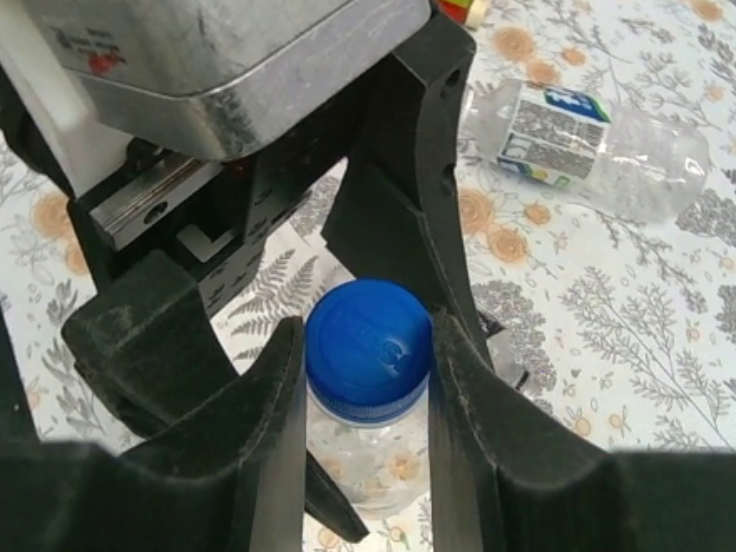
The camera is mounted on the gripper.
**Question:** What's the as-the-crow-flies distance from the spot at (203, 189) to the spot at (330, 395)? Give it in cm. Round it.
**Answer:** approximately 6 cm

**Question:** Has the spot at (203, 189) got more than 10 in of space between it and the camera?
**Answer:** no

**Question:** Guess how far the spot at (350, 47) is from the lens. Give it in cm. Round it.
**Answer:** approximately 8 cm

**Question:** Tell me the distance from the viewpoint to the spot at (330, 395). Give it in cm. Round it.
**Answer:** approximately 14 cm

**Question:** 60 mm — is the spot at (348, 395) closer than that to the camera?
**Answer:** no

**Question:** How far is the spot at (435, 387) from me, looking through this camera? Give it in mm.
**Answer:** approximately 124 mm

